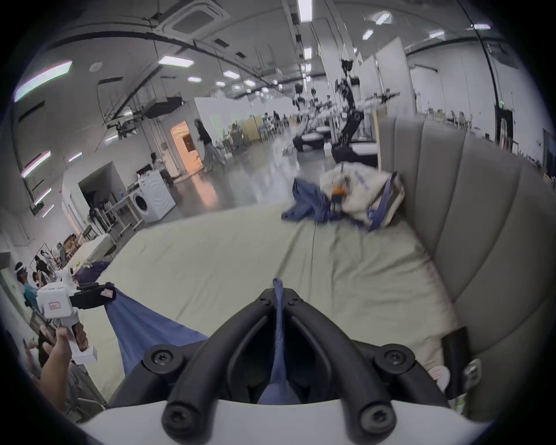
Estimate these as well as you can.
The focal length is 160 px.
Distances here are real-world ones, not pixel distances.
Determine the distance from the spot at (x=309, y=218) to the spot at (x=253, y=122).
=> 266.5 inches
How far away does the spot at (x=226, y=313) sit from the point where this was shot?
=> 16.2 inches
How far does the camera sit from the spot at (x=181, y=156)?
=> 236.0 inches
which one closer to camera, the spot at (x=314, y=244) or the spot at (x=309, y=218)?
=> the spot at (x=314, y=244)
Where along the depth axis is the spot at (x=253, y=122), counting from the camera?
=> 233.5 inches
